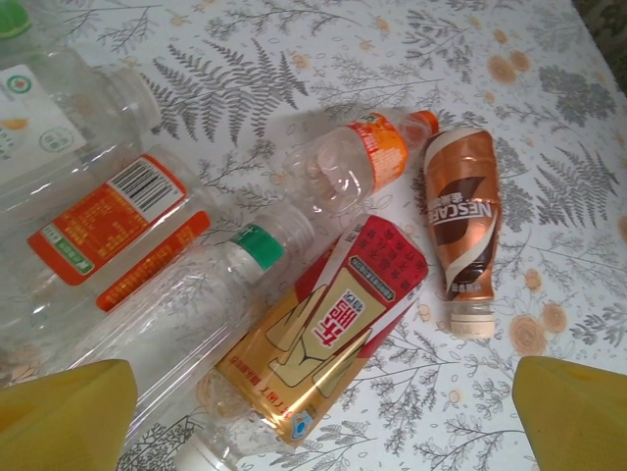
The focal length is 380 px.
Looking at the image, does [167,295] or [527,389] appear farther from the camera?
[167,295]

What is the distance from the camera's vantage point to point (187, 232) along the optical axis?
0.22 m

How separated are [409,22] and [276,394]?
0.41m

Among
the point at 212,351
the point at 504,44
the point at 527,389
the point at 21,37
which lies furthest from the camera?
the point at 504,44

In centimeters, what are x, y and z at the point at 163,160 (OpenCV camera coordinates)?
(-8.6, -4.2, 21.2)

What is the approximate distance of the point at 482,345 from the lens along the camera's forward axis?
1.044ft

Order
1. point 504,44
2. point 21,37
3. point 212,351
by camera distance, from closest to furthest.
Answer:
point 212,351 → point 21,37 → point 504,44

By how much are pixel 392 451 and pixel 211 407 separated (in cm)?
13.8

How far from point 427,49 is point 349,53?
0.331 feet

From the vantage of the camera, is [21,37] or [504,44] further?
[504,44]

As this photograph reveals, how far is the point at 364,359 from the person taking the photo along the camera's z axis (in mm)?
225

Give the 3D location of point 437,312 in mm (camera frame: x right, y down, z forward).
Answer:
(99, 63, 314)

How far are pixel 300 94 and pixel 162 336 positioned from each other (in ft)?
0.77

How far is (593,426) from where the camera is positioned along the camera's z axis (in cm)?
6.9

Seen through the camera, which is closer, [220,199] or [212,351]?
[212,351]

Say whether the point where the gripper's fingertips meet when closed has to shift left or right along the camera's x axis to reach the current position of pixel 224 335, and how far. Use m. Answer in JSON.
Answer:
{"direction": "left", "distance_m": 0.051}

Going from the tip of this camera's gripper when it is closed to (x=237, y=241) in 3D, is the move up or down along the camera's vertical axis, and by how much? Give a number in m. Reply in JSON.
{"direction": "up", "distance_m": 0.031}

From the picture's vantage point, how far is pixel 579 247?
0.40 metres

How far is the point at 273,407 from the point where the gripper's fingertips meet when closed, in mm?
111

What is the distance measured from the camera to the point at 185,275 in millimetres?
209

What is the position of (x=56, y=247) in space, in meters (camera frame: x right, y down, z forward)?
(-0.128, 0.006, 0.186)

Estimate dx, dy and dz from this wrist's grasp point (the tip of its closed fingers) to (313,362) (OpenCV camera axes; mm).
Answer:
(-4, 33, 109)

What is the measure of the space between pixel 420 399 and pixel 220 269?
0.18 m

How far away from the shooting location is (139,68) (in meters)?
0.29

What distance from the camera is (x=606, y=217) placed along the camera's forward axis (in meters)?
0.43

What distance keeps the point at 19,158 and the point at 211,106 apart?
143 millimetres

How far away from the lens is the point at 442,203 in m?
0.30
